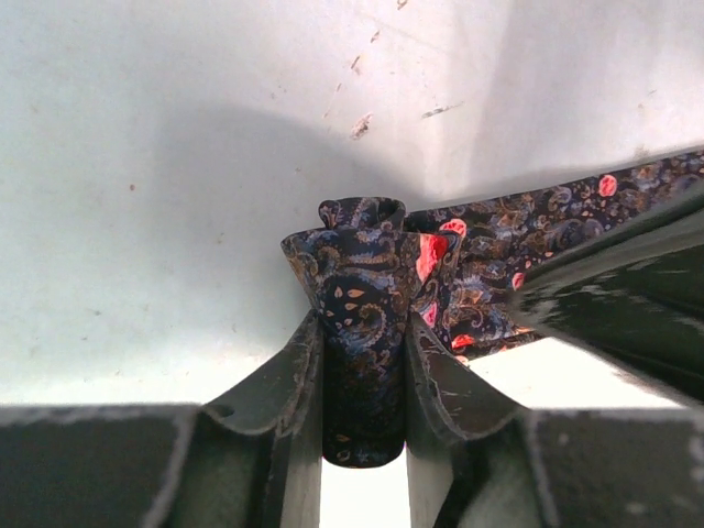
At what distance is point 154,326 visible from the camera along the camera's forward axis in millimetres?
147

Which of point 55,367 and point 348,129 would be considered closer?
point 55,367

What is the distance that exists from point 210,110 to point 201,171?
0.059 ft

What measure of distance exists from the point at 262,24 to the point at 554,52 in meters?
0.122

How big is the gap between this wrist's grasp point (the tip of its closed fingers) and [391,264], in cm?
3.4

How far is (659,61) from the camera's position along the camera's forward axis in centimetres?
21.8

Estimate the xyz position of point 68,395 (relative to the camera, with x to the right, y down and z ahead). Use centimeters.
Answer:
(-8.2, 3.8, 14.0)

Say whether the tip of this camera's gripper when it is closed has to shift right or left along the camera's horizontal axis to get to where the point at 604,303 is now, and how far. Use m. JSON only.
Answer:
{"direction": "right", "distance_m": 0.069}

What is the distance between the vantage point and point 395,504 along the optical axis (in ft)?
0.660

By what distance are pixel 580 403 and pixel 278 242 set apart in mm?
186

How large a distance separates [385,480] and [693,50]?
0.256m

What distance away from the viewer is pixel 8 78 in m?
0.121

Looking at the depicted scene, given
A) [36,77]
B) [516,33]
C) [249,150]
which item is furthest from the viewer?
[516,33]

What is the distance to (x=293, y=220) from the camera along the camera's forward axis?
0.158 metres

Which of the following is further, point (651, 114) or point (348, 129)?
point (651, 114)

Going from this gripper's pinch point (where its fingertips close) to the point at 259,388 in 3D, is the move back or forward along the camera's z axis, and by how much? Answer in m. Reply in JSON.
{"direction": "back", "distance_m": 0.064}

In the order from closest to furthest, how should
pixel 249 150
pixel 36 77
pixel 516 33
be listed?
pixel 36 77, pixel 249 150, pixel 516 33

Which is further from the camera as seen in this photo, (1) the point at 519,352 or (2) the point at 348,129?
(1) the point at 519,352

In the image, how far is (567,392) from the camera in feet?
0.773

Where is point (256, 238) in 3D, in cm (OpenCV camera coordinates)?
(-3.0, -0.8, 15.4)

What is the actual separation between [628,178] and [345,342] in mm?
173

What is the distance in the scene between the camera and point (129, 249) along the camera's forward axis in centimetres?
14.0

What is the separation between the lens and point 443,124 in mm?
175

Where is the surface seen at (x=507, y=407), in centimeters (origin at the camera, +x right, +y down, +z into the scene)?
(2.5, 2.3, 7.5)

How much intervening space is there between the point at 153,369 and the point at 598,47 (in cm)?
21.8

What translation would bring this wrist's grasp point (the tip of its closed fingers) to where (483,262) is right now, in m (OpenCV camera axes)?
(0.047, -0.019, 0.038)

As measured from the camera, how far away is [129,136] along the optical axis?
0.134 meters
